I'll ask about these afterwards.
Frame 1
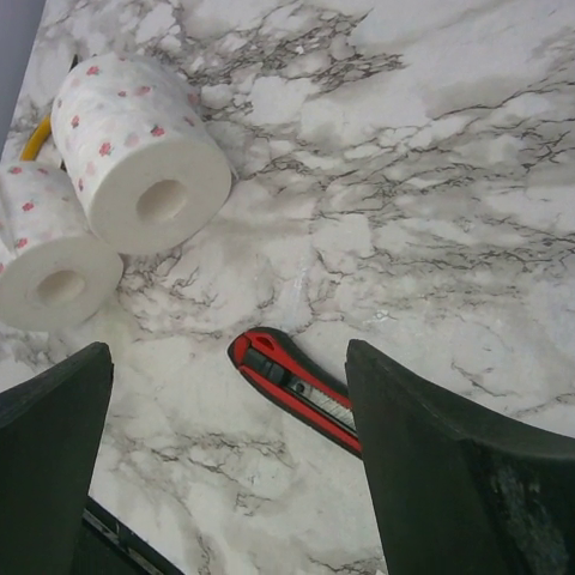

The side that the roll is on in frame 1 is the left.
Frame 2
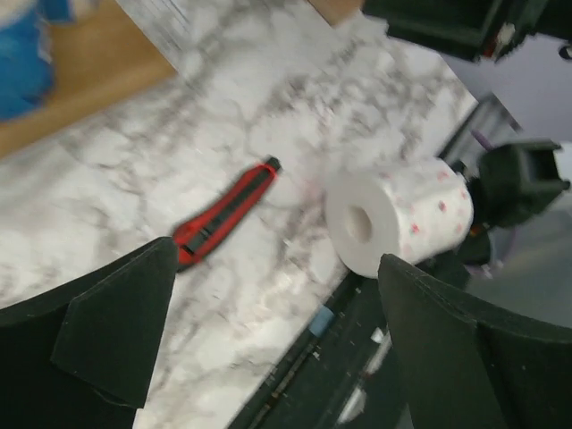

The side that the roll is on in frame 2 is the right.
